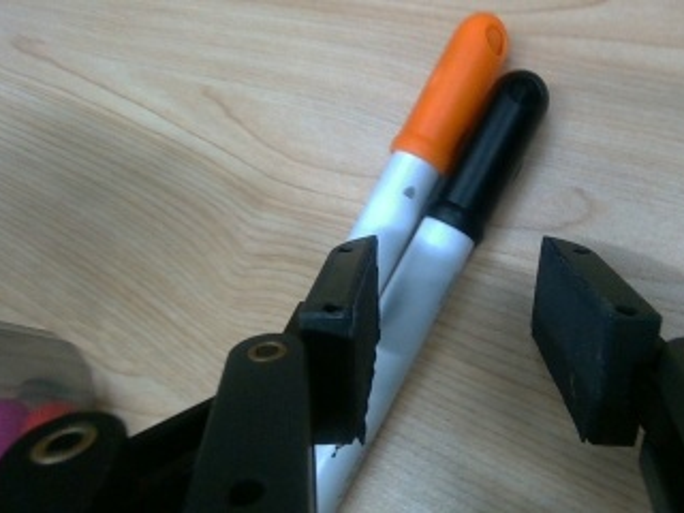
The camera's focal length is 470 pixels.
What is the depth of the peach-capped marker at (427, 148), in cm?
12.5
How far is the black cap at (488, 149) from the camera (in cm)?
12.0
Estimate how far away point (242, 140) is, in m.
0.16
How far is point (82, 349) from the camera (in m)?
0.15
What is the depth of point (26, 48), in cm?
20.6
